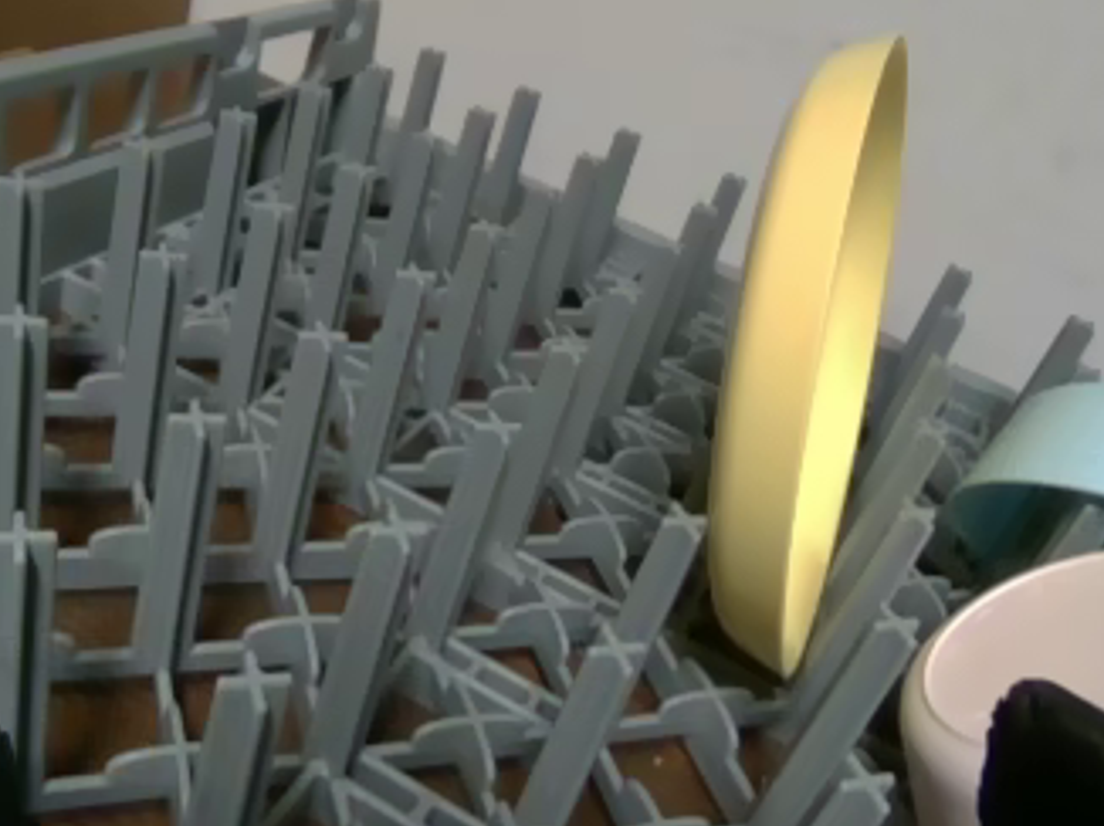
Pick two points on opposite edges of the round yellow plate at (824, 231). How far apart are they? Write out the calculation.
True size ~ 15.7 cm
Opposite edges: (746, 651), (858, 45)
Size in the image = sqrt((858 - 746)**2 + (651 - 45)**2) = 616 px
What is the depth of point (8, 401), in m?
0.27
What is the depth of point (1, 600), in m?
0.21
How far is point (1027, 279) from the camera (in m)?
0.55
